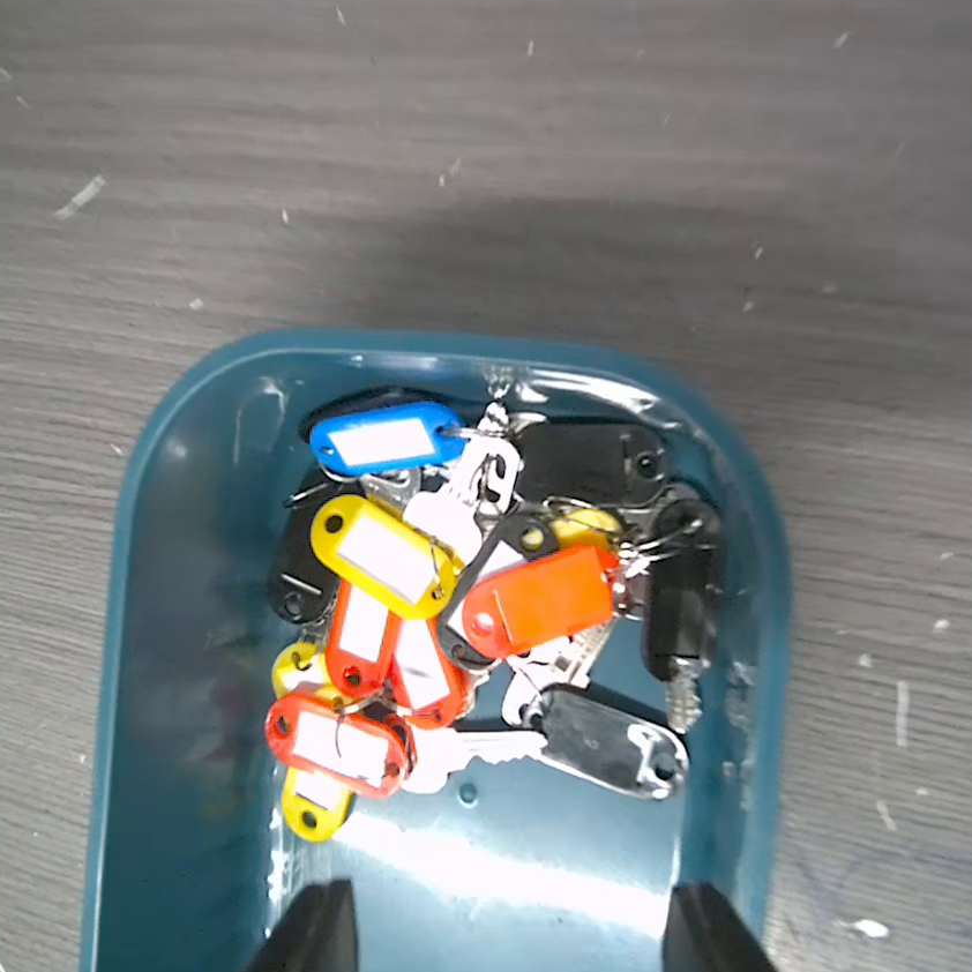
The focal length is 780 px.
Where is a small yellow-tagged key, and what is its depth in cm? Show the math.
Position in the image: (367, 546)
Opposite edges: (318, 514), (448, 600)
Span in pixels = √((448 − 318)² + (600 − 514)²) = 156 px
Actual span ≈ 4.6 cm
Depth = focal length × actual span / span in pixels = 780 × 4.6 / 156 = 23.0 cm
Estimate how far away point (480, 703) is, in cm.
23.8
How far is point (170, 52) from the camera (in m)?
0.275
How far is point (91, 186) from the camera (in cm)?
28.4
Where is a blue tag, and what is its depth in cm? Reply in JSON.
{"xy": [382, 440], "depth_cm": 21.6}
